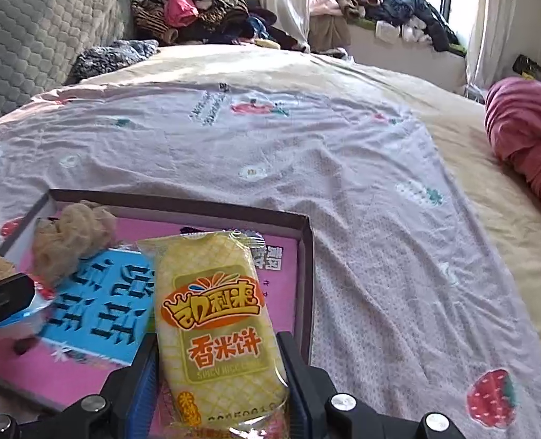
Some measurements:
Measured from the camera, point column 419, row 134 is 62.2cm away.
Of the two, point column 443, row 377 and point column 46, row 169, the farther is point column 46, row 169.
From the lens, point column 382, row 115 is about 68.2cm away.
